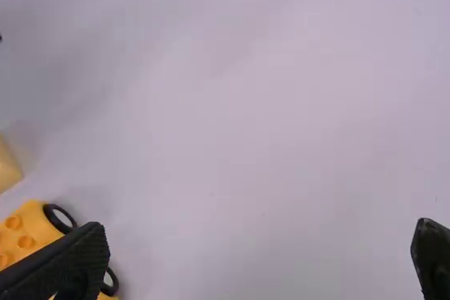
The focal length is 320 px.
Quick one: is the light yellow block @ (10, 174) right or left of the gripper in the frame? left
Which lateral direction decreases the gripper's distance from the car @ (37, 224)? left
can you tell me if the car @ (37, 224) is down or up from the light yellow block @ (10, 174) in the picture? down
